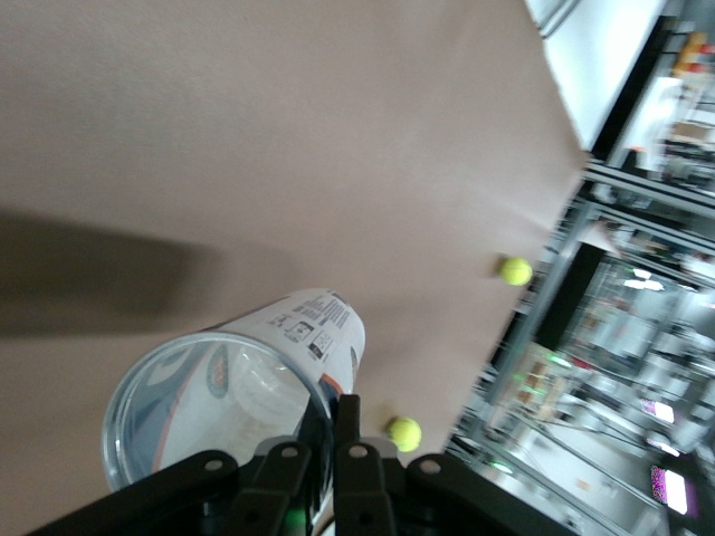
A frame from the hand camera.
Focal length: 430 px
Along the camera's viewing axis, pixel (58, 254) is 10 inches out.
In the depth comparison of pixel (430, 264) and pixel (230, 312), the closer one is pixel (230, 312).
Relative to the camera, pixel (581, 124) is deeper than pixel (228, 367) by 34 inches.
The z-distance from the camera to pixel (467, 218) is 30 inches.
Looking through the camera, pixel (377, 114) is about 17 inches away.
